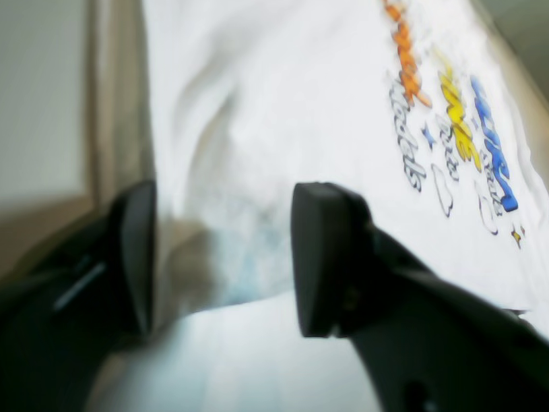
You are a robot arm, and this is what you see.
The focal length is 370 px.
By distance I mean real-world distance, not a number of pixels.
- How distant is point 246,4 from point 279,193?
- 9.0 cm
- Give me the depth of point 246,4.
- 17.1 cm
- Along the viewing direction, how far away is point 192,307?
- 11.4 cm
- Depth-wise, point 210,390 or point 279,193: which comes first?
- point 210,390
